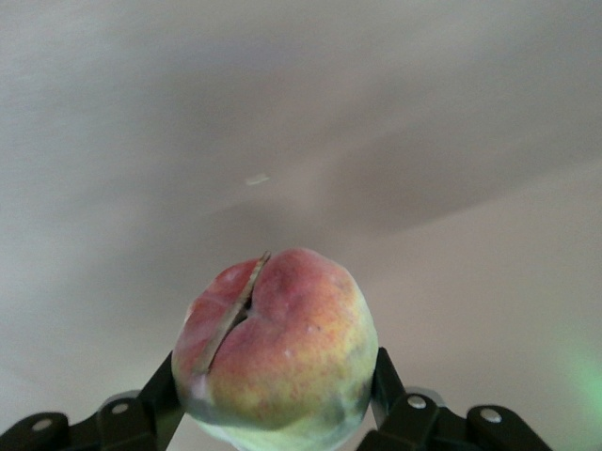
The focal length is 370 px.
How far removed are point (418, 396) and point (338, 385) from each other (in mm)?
25

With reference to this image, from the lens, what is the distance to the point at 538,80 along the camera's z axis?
0.18 m

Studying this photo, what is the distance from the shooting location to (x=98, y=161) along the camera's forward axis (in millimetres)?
219

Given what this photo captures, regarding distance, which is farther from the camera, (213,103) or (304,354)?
(213,103)

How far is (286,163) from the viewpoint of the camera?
0.22 meters

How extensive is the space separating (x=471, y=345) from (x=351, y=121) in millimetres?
239

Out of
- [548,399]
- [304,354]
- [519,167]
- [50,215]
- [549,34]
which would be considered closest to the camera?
[304,354]

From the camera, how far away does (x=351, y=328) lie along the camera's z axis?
0.12 metres

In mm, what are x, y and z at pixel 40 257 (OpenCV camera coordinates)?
(-196, 23, 269)

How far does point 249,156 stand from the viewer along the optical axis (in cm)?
21.5

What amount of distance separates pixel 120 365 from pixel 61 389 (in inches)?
3.39

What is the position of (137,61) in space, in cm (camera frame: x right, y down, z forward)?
(-8.4, -8.4, 18.4)

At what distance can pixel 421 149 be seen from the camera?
0.21 m

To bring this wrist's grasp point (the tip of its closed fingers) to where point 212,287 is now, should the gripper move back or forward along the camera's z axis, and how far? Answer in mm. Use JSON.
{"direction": "back", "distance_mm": 26}

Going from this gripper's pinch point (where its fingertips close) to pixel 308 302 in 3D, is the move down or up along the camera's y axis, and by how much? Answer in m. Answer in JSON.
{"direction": "up", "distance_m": 0.035}

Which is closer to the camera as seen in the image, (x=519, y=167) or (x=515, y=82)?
(x=515, y=82)

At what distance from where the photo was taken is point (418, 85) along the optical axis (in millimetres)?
188

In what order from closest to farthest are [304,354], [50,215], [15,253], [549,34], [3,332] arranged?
[304,354]
[549,34]
[50,215]
[15,253]
[3,332]

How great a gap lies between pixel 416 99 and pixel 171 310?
0.803ft

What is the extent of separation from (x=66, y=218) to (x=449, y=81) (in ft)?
0.83

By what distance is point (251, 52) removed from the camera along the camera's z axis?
0.18 m

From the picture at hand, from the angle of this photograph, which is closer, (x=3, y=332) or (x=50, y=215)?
(x=50, y=215)

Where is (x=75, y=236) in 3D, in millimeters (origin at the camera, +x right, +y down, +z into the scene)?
(-161, 7, 256)

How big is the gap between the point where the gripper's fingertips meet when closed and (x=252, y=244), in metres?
0.11

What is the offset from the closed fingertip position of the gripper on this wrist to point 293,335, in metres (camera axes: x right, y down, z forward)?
(0.008, -0.026, -0.050)

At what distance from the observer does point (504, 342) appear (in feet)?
1.05

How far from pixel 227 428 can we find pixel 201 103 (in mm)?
157
